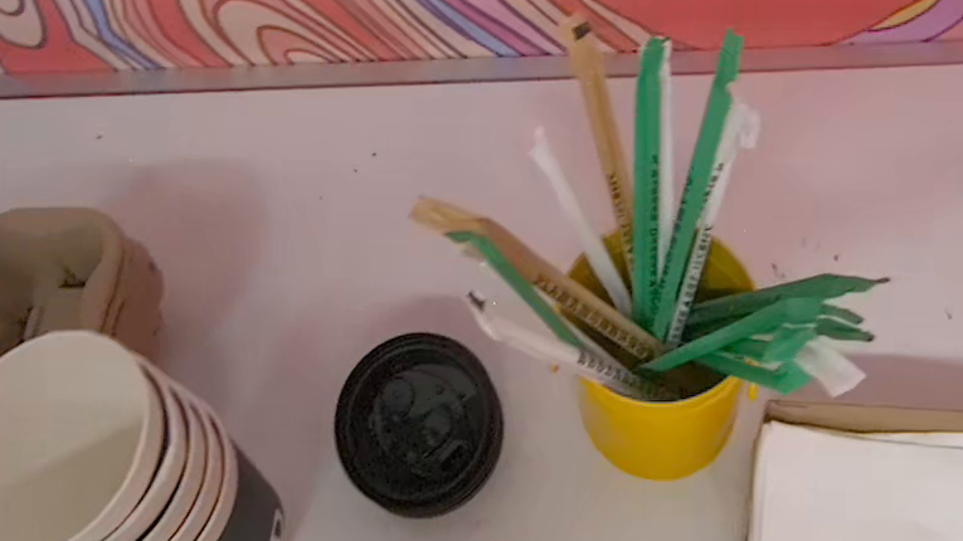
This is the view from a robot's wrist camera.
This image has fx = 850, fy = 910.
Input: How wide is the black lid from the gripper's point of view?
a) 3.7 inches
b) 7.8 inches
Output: a
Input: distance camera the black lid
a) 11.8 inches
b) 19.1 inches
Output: b
